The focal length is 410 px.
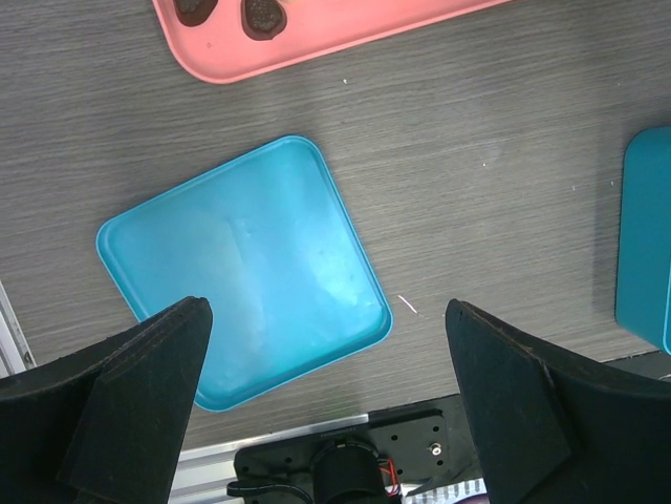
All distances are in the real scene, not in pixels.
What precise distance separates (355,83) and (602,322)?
1.016 ft

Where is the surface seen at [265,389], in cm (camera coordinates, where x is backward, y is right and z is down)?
(-35.9, -6.2, 11.7)

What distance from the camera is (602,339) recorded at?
1.260 feet

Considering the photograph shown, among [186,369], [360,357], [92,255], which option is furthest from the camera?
[360,357]

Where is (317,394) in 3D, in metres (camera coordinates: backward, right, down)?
(-0.371, -0.017, 0.126)

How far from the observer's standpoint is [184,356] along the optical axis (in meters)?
0.122

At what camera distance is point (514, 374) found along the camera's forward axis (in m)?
0.094

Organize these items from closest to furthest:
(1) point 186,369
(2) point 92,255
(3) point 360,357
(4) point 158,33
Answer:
(1) point 186,369
(4) point 158,33
(2) point 92,255
(3) point 360,357

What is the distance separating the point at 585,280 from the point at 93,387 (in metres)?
0.395

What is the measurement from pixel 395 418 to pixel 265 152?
26.8 cm

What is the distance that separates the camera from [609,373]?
0.080m

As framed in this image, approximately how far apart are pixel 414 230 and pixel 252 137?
0.483 feet

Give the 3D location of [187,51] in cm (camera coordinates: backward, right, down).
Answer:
(-28.6, -10.5, -14.2)

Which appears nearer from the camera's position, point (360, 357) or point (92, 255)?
point (92, 255)

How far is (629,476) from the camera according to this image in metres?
0.062

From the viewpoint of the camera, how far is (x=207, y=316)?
146mm

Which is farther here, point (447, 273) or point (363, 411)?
point (363, 411)

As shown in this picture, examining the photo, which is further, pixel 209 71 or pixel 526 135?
pixel 526 135

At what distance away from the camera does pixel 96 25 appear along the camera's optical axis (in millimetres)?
278

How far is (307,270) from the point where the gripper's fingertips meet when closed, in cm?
19.0

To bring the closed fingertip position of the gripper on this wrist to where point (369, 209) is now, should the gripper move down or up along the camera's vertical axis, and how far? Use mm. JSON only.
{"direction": "up", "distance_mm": 54}

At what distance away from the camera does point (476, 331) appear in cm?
11.8

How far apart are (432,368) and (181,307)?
0.969 ft

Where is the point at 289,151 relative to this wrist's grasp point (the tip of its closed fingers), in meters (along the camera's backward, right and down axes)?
(-0.161, -0.032, -0.095)

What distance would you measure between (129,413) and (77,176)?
274mm

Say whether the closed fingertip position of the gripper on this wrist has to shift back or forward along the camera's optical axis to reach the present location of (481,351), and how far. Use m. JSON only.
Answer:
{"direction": "back", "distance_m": 0.035}

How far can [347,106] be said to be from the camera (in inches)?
12.10
